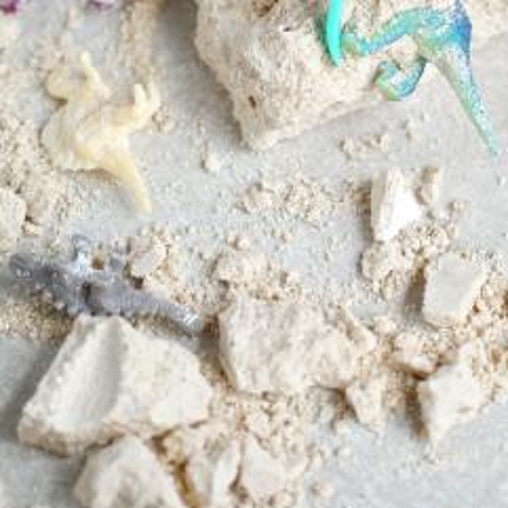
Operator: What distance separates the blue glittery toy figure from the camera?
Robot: The blue glittery toy figure appears at a camera distance of 57.4 cm.
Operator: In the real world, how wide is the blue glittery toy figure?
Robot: The width of the blue glittery toy figure is 3.1 cm.
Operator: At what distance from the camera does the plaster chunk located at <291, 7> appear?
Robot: From the lens, the plaster chunk located at <291, 7> is about 57.8 cm away.
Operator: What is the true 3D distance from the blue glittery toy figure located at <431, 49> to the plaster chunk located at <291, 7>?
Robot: The distance separating the blue glittery toy figure located at <431, 49> and the plaster chunk located at <291, 7> is roughly 4.0 cm.
